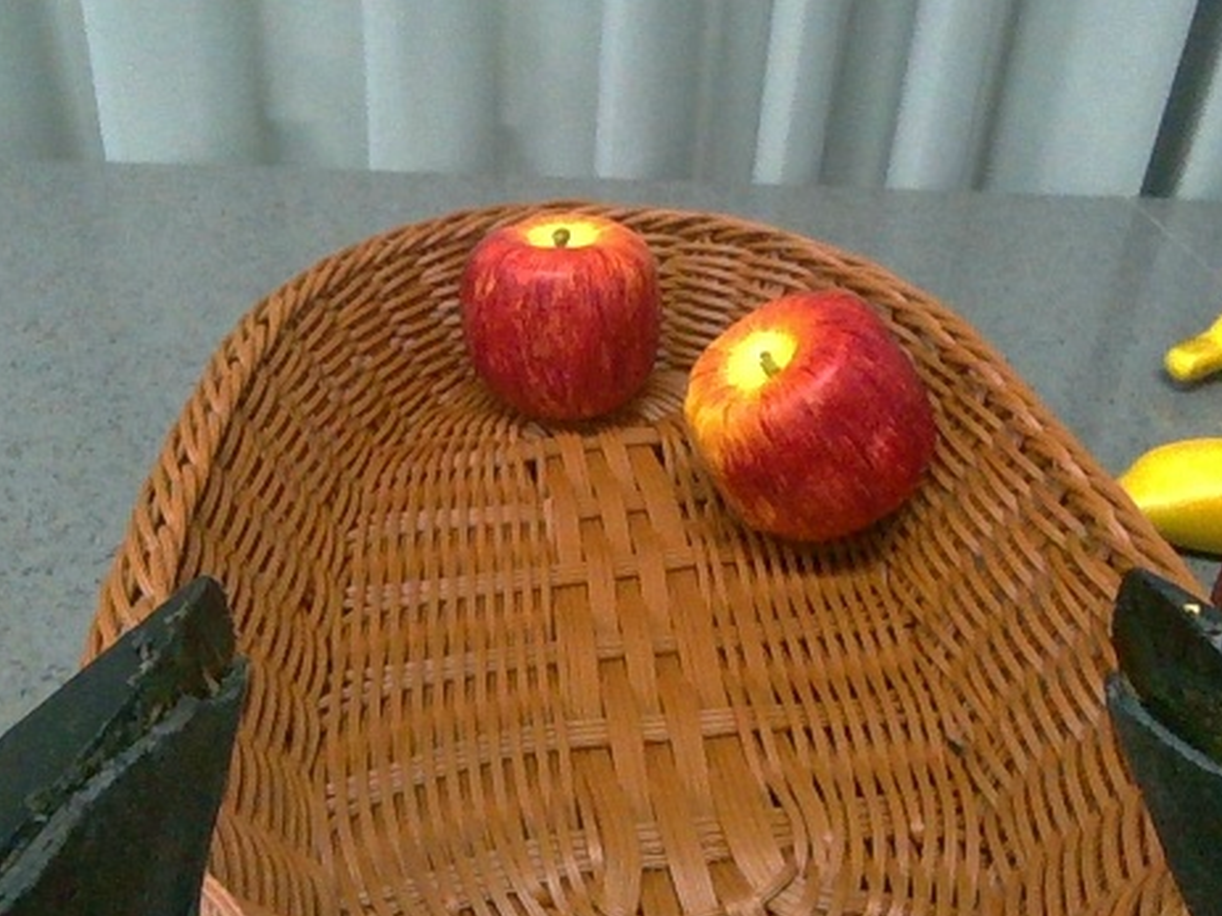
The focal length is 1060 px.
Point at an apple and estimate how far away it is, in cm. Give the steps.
Location: (808, 415)
Endpoints: (747, 314), (871, 520)
Size in pixels = √((871 - 747)² + (520 - 314)²) = 240 px
Real size ≈ 6.8 cm
Distance from the camera = focal length · real size / size in pixels = 1060 · 6.8 / 240 = 30.0 cm
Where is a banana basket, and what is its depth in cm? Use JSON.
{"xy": [579, 732], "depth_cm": 25.9}
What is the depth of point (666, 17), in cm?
62.2
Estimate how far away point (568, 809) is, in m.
0.240
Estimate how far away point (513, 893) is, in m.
0.221
